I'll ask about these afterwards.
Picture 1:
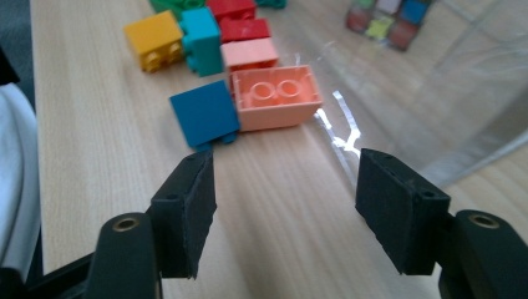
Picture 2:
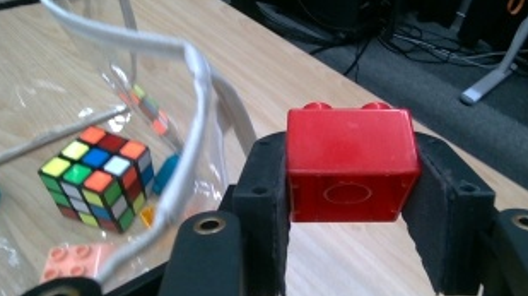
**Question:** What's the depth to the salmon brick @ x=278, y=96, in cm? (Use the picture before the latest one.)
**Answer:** 16.0

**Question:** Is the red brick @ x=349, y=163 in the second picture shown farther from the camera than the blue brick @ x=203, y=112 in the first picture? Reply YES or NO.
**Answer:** NO.

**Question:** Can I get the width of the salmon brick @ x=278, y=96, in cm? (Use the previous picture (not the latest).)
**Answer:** 3.5

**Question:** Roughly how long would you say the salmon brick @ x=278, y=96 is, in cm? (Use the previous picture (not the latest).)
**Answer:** 5.0

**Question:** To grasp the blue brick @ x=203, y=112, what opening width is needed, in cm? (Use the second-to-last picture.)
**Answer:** 3.0

